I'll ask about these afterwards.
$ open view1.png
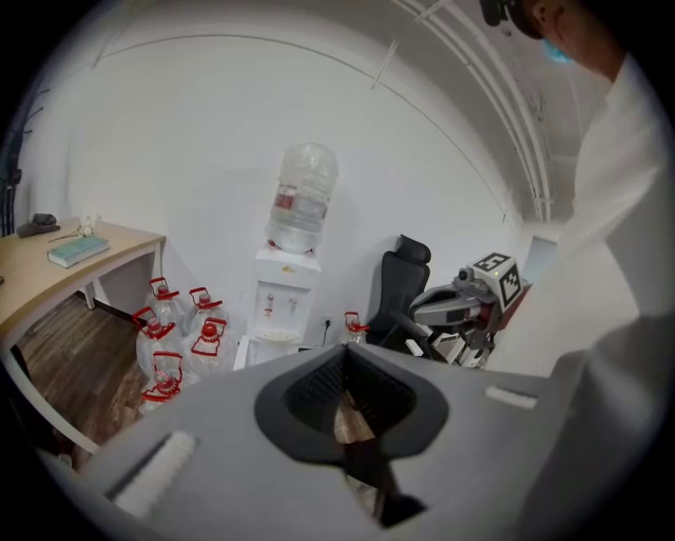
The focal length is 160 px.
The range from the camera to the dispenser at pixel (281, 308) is 75 cm.
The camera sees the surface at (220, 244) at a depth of 77 cm.
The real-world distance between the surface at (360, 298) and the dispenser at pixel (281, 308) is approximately 64 cm.
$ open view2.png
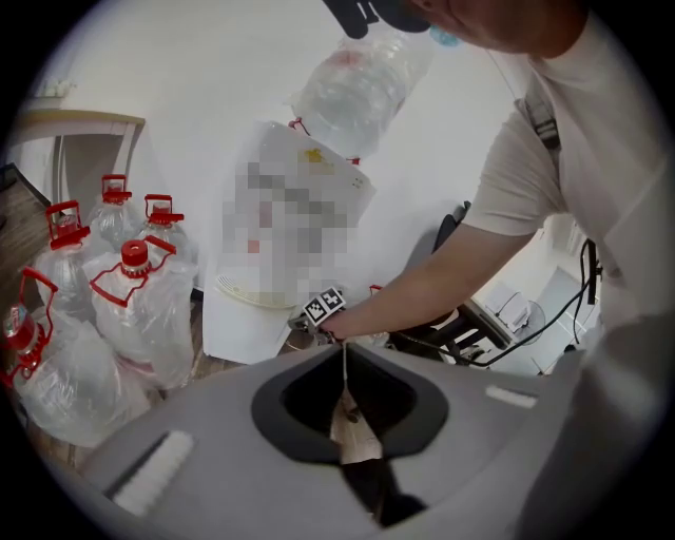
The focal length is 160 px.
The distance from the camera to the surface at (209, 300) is 38 cm.
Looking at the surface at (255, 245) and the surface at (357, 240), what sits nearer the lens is the surface at (255, 245).
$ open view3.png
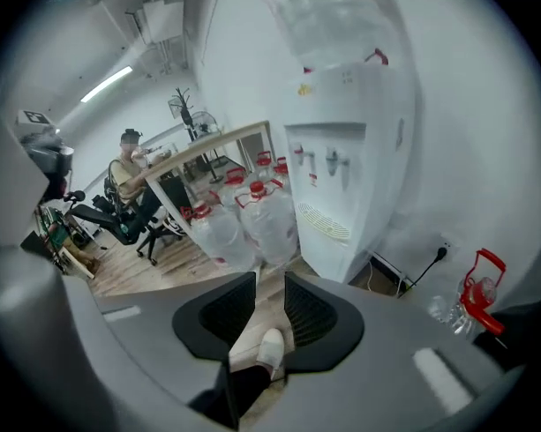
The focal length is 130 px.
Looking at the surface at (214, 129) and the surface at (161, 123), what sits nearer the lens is the surface at (214, 129).
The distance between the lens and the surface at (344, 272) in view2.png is 80 cm.
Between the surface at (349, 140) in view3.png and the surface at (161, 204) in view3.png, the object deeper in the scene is the surface at (161, 204) in view3.png.
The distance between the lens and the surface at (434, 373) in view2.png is 6 cm.
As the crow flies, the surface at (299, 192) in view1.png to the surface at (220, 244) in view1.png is 56 cm.
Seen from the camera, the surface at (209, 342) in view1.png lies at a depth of 53 cm.
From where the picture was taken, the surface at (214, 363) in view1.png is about 50 cm away.
